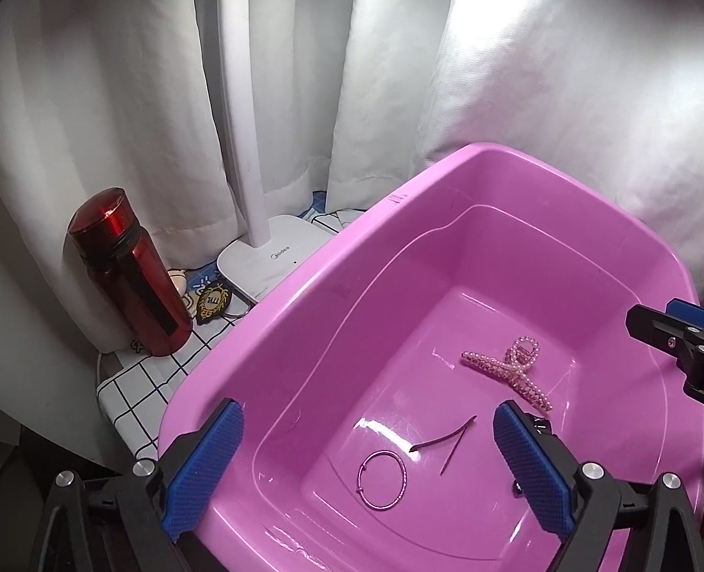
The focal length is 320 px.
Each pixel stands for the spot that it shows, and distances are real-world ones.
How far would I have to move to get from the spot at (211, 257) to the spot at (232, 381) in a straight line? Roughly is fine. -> 328 millimetres.
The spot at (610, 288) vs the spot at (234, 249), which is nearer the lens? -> The spot at (610, 288).
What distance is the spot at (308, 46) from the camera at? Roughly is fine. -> 328 millimetres.
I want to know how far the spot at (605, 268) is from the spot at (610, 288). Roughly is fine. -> 24 millimetres.
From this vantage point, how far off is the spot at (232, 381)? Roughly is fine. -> 116 millimetres.
